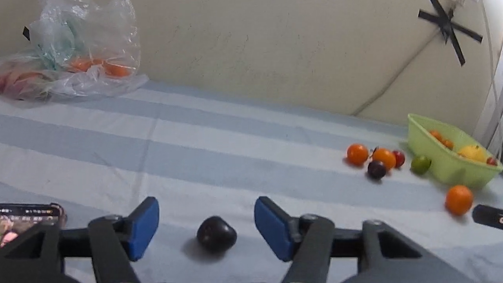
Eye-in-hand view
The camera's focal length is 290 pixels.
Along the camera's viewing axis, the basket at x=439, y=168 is 34.4 centimeters out.
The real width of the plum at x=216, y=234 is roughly 2.8 centimeters.
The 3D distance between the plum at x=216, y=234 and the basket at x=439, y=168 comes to 37.5 centimeters.
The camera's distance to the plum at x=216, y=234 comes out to 20.3 centimeters.
